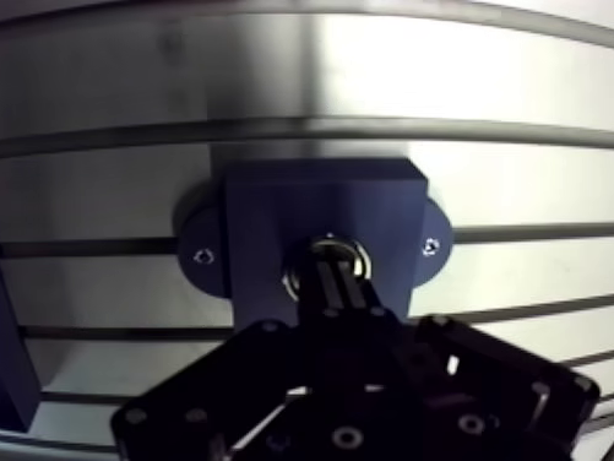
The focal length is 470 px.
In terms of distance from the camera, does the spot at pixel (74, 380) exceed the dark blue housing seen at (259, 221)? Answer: Yes
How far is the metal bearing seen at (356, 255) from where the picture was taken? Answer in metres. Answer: About 0.175 m
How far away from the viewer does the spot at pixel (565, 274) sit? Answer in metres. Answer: About 0.233 m
